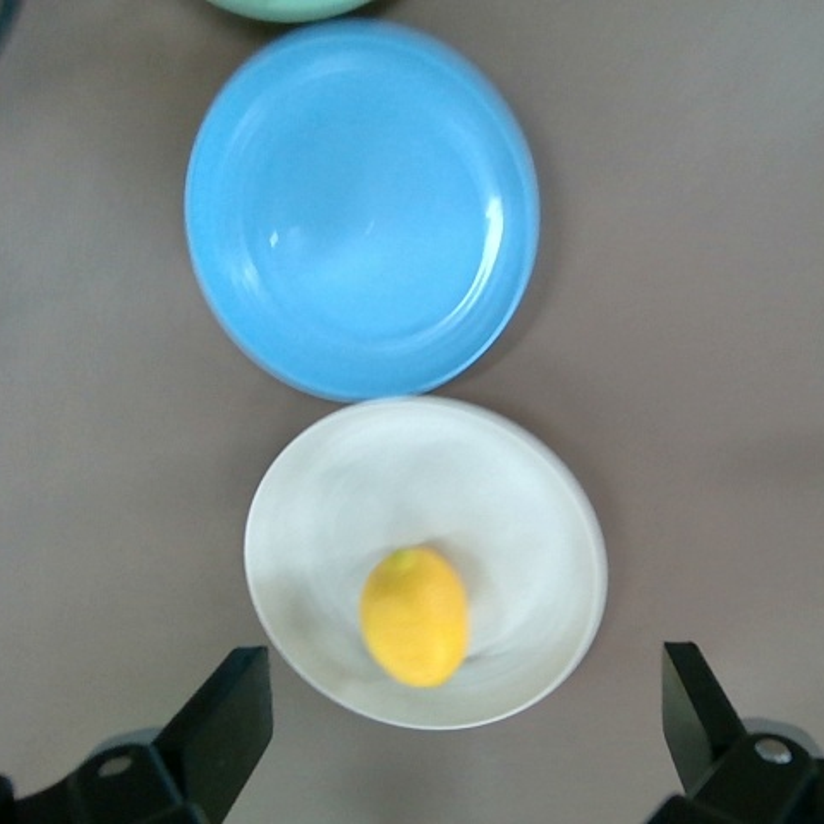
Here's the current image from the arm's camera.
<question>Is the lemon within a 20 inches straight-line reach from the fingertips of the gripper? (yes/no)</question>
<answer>yes</answer>
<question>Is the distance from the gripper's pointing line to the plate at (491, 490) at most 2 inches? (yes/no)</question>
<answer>yes</answer>
